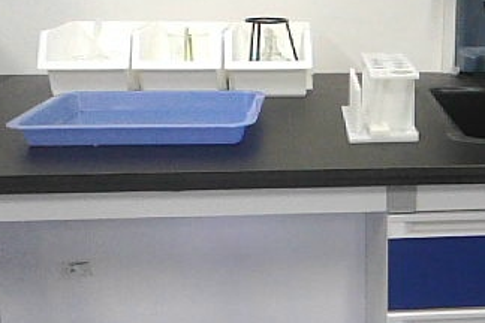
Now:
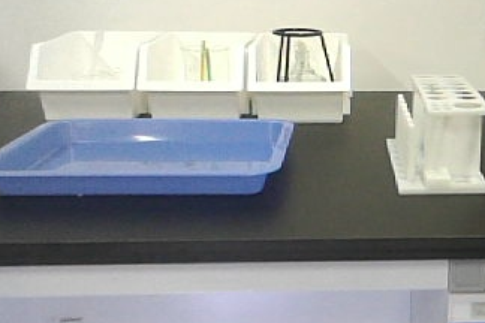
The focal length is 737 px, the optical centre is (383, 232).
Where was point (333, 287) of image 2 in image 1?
[297, 210]
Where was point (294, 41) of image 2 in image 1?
[263, 27]
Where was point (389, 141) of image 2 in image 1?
[344, 107]
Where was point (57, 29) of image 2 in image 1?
[57, 20]
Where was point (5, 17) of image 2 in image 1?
[11, 9]
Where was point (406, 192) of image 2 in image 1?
[355, 141]
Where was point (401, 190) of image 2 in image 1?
[352, 140]
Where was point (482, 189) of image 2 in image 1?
[415, 138]
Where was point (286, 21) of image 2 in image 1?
[257, 11]
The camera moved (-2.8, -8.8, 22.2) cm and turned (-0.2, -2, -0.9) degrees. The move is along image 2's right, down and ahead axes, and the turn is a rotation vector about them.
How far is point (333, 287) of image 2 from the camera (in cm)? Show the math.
In image 1: (297, 210)
Lens distortion: small
With the camera's turn undone = (297, 210) rotated by (0.2, 2, 0.9) degrees = (323, 206)
Parallax in y = 206 - 287 = -81 px
Pixels from centre = 206 - 232 = -26 px
Depth = (focal length × move down - pixels from centre × move ahead) / parallax = (737 × (-8.8) - (-26) × 22.2) / (-81) = (-6485.6 - (-577.2)) / (-81) = -5908.4 / (-81) = 72.9 cm
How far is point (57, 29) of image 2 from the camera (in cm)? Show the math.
In image 1: (57, 20)
Lens distortion: small
With the camera's turn undone = (57, 20) rotated by (0.2, 2, 0.9) degrees = (90, 15)
Parallax in x = 90 - 57 = 33 px
Pixels from centre = 90 - 383 = -293 px
Depth = (focal length × move right - pixels from centre × move ahead) / parallax = (737 × (-2.8) - (-293) × 22.2) / 33 = (-2063.6 - (-6504.6)) / 33 = 4441 / 33 = 134.6 cm
